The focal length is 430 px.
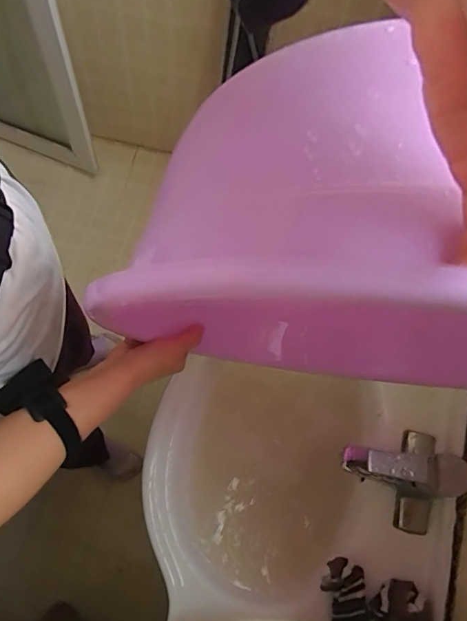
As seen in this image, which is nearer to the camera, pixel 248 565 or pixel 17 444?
pixel 17 444

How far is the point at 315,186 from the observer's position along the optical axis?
0.246 m

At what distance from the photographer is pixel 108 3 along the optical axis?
132.2cm

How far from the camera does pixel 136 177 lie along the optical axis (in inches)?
61.91

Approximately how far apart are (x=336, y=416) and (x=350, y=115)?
465 millimetres

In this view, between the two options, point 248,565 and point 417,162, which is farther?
point 248,565

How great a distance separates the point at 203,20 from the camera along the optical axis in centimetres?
130.2

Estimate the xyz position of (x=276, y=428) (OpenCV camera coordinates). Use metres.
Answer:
(0.061, 0.176, 0.622)

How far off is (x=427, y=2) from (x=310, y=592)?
22.73 inches

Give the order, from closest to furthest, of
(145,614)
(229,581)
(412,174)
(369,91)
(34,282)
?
(412,174) → (369,91) → (34,282) → (229,581) → (145,614)

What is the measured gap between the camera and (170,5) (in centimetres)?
129.3

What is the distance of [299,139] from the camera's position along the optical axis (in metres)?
0.262

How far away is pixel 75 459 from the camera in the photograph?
992mm

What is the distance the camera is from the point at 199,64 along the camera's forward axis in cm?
139.0

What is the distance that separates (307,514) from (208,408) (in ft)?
0.656

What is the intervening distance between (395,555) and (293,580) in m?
0.133

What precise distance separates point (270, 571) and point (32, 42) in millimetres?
1416

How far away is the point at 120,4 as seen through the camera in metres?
1.319

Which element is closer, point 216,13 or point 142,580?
point 142,580

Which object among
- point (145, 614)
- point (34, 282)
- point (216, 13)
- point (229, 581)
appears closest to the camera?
point (34, 282)

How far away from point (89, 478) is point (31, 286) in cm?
91.7

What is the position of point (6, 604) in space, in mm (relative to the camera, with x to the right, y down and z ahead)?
(-620, 808, 978)

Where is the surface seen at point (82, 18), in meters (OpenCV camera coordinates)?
(-0.442, -0.801, 1.358)
